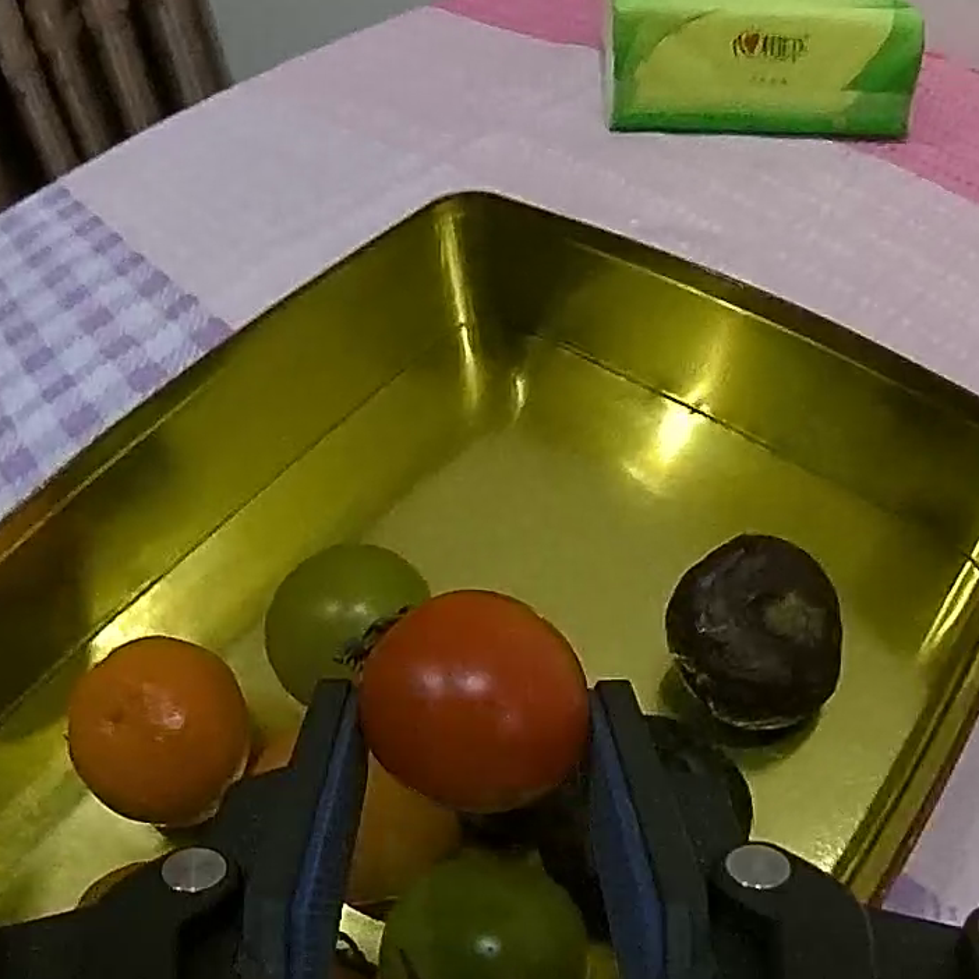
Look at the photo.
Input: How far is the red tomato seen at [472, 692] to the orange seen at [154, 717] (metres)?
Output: 0.080 m
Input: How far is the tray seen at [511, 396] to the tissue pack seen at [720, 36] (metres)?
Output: 0.185 m
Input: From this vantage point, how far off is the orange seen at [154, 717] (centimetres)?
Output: 15.4 cm
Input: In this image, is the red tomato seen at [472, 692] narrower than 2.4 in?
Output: yep
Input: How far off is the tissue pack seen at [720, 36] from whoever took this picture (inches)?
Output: 11.7 in
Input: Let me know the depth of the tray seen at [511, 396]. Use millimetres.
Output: 240 mm
